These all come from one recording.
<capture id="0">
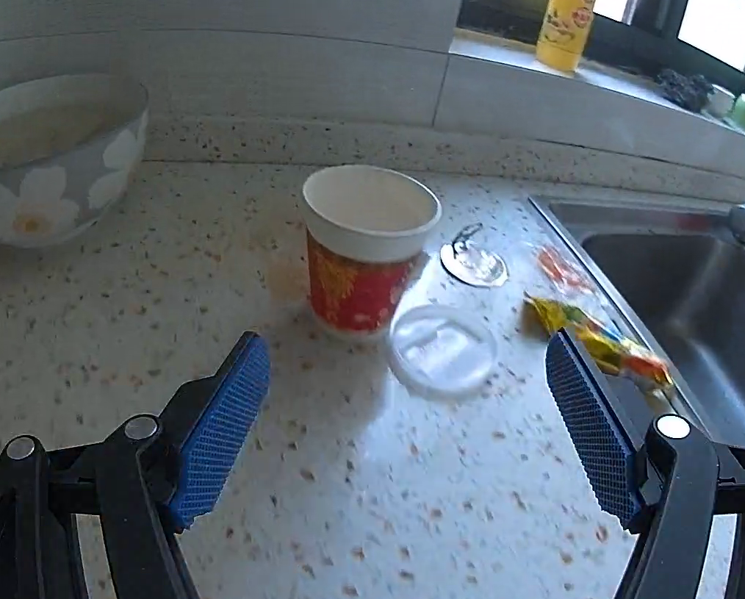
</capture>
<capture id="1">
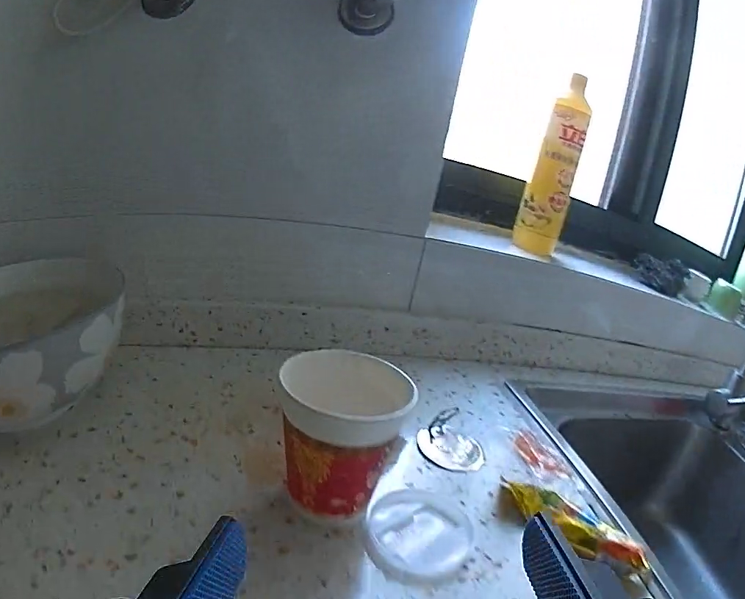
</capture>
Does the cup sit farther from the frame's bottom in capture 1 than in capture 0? No
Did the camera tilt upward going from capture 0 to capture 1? Yes
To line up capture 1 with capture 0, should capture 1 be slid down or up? Up
